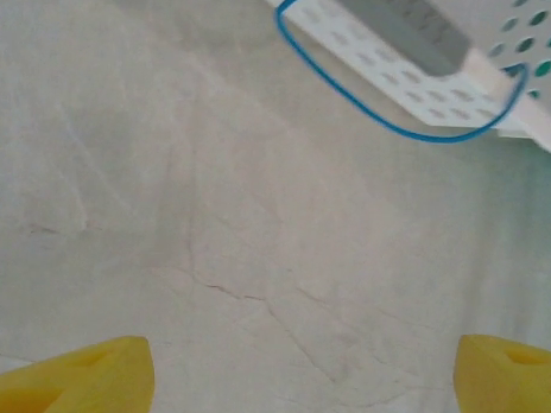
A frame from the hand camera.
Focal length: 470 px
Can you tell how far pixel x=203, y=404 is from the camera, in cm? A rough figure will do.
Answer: 21
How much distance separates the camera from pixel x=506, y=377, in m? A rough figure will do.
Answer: 0.07
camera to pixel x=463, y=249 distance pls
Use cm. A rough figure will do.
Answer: 25
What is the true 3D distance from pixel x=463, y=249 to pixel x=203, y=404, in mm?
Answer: 156
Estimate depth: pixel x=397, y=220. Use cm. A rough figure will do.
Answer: 23
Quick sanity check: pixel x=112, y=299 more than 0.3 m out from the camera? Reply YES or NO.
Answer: NO.
